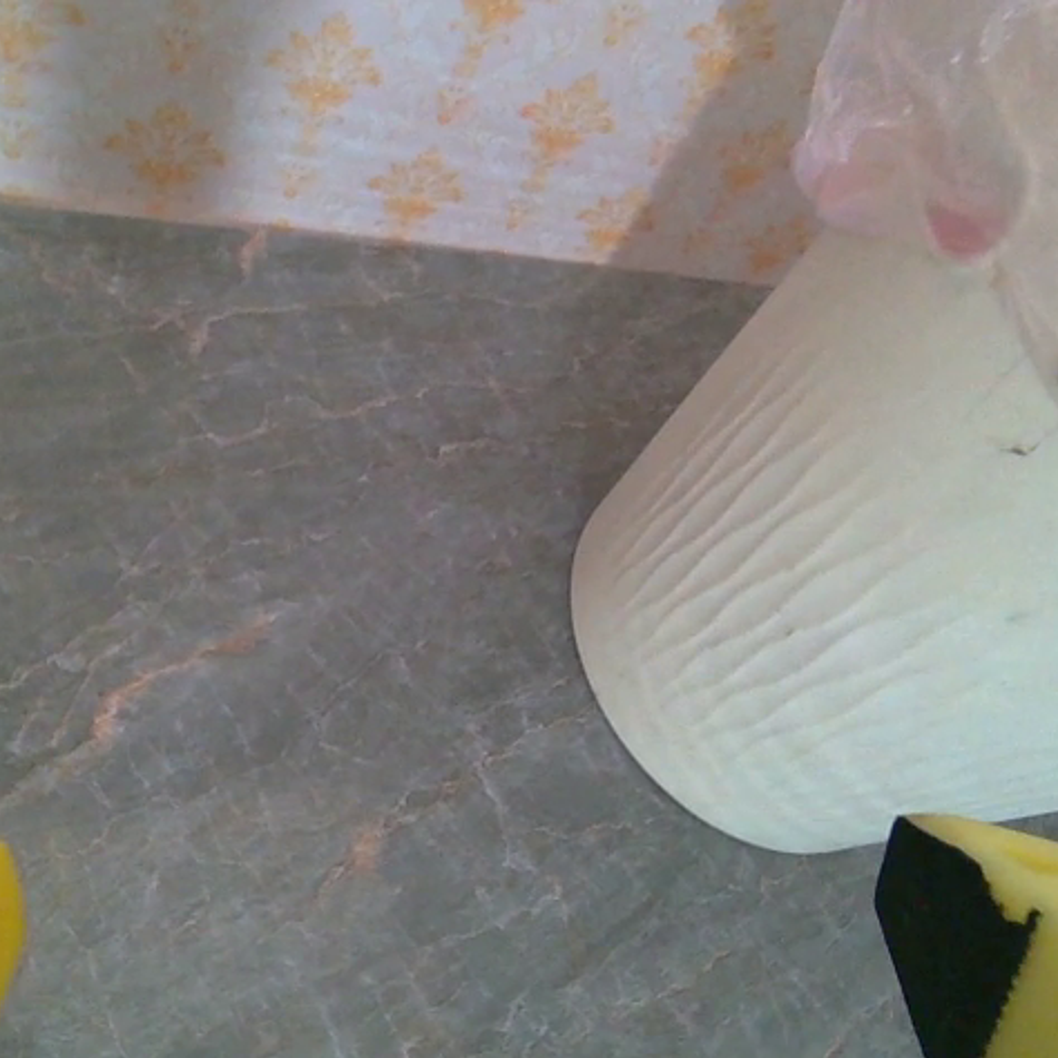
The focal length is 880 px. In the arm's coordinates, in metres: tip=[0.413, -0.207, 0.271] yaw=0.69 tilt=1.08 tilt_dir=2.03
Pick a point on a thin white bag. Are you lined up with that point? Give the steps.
Thin white bag: at (983, 112)
Where the gripper would land, going straight down: (148, 1029)
Offset right in the picture ~ 0.144 m
Offset up in the picture ~ 0.198 m
Picture right, in the arm's axes = (cos(yaw), sin(yaw)) = (cos(0.69), sin(0.69)) = (0.771, 0.637)
Picture up, in the arm's axes = (-sin(yaw), cos(yaw)) = (-0.637, 0.771)
Move = offset right * picture right + offset up * picture up = 0.144 * (0.771, 0.637) + 0.198 * (-0.637, 0.771) = (-0.015, 0.244) m
Target = tip + move = (0.413, -0.207) + (-0.015, 0.244) = (0.398, 0.037) m
Distance to move = sqrt((-0.015)**2 + 0.244**2) = 0.244 m
Lined up (within 0.02 m)? 0.244 >= 0.02, so no
